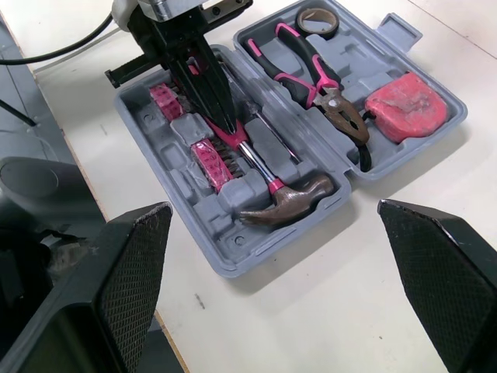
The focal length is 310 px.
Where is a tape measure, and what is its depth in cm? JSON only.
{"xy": [404, 105], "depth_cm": 24.4}
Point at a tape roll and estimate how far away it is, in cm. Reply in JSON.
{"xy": [314, 19], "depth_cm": 30.7}
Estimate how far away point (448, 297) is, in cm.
6.9
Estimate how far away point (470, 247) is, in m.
0.066
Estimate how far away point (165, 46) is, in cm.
20.7
